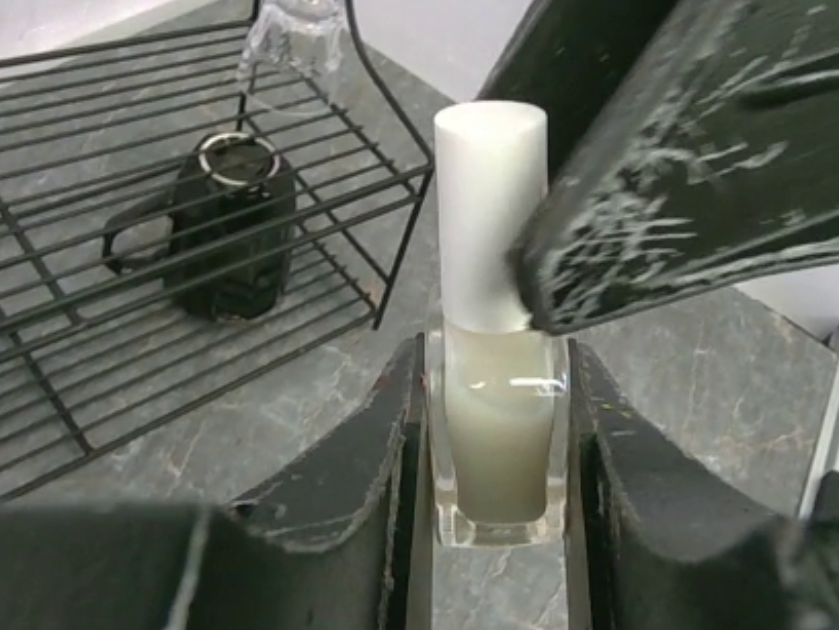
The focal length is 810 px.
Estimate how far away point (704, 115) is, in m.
0.091
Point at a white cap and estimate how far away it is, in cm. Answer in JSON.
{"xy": [489, 140], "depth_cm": 10.4}
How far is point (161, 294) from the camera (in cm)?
51.9
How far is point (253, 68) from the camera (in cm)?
50.4
